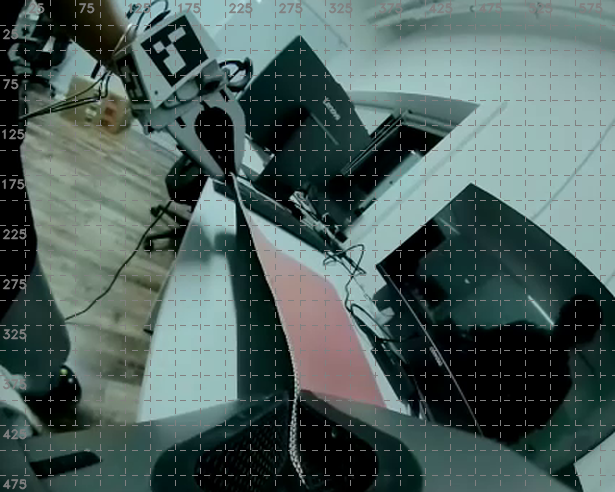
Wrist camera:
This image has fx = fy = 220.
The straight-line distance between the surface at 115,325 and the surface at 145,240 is sixty-two centimetres.
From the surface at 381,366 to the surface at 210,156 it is forty-nine centimetres.
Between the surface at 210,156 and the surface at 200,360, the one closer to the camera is the surface at 200,360.
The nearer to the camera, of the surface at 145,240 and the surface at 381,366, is the surface at 381,366.
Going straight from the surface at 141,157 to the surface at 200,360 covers two hundred fifty-eight centimetres.
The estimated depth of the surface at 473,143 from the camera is eighty-three centimetres.
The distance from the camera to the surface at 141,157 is one hundred eighty-eight centimetres.
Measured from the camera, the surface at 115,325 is seventy centimetres away.
